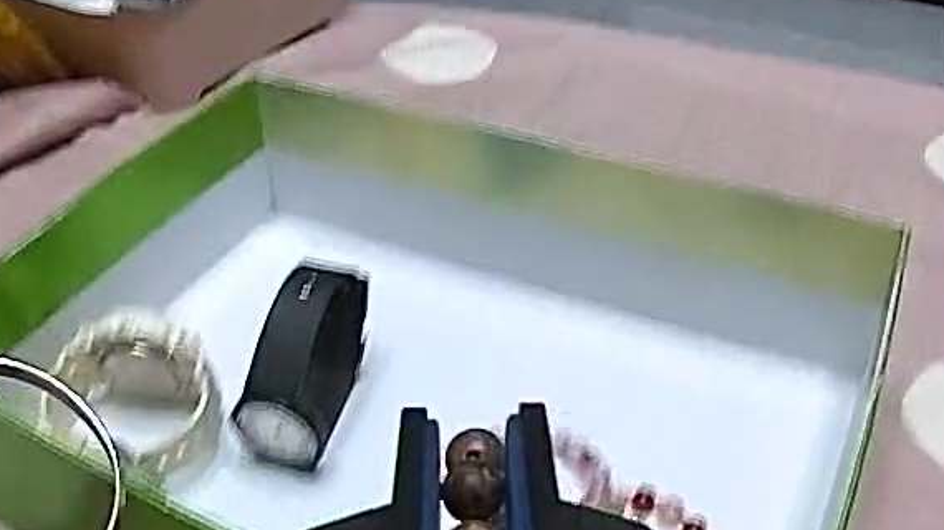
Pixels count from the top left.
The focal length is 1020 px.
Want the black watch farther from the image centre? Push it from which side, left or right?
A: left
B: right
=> B
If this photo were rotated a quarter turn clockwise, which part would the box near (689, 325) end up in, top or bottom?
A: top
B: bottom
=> B
